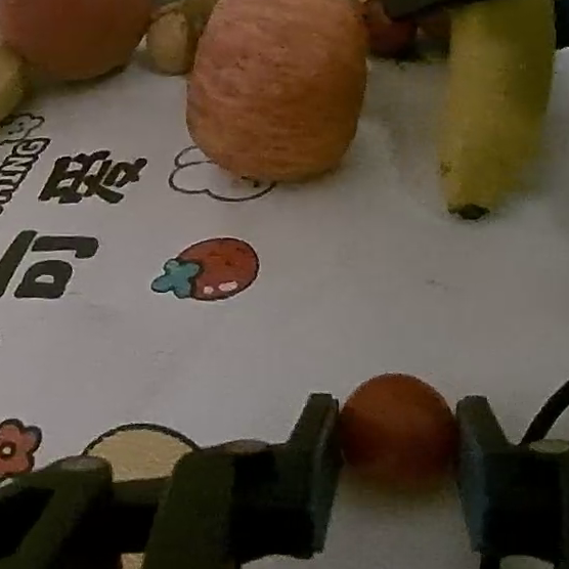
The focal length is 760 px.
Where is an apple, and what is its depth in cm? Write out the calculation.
Location: (277, 79)
Opposite edges: (192, 63), (364, 94)
Span in pixels = sqrt((364 - 192)^2 + (94 - 63)^2) = 175 px
True span ≈ 5.4 cm
Distance from the camera = focal length * true span / span in pixels = 760 * 5.4 / 175 = 23.5 cm
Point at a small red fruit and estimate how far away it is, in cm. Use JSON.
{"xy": [396, 440], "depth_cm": 13.9}
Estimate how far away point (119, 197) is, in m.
0.24
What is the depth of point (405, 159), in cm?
26.2
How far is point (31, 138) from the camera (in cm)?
27.7
